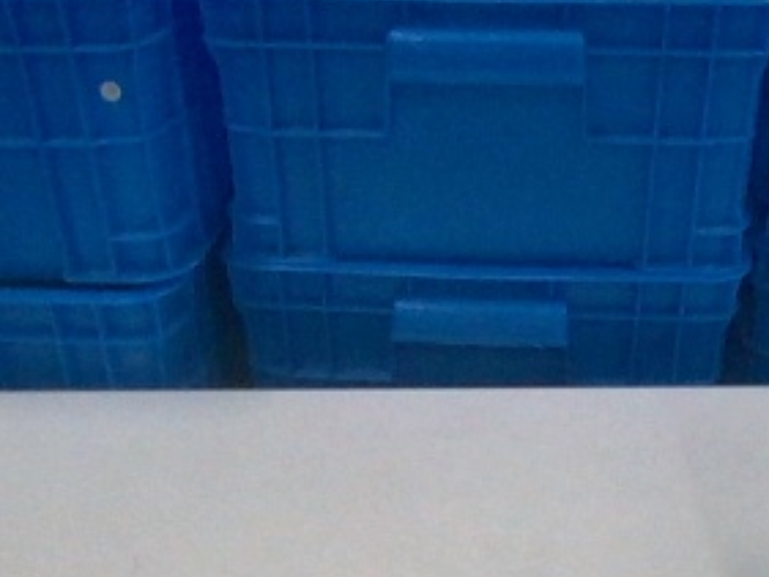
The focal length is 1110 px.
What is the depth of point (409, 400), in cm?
61.0
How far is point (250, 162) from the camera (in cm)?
61.4
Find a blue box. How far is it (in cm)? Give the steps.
Pixel: (420, 326)
Edges: (243, 321), (725, 329)
Size in pixels = √((725 - 243)² + (329 - 321)²) = 482 px
Physical size ≈ 28.8 cm
Distance from the camera = focal length · physical size / size in pixels = 1110 · 28.8 / 482 = 66.3 cm
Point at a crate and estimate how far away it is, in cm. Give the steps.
Pixel: (543, 121)
Edges: (223, 79), (759, 79)
Size in pixels = 759 - 223 = 536 px
Physical size ≈ 28.5 cm
Distance from the camera = focal length · physical size / size in pixels = 1110 · 28.5 / 536 = 59.0 cm
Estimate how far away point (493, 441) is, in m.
0.577
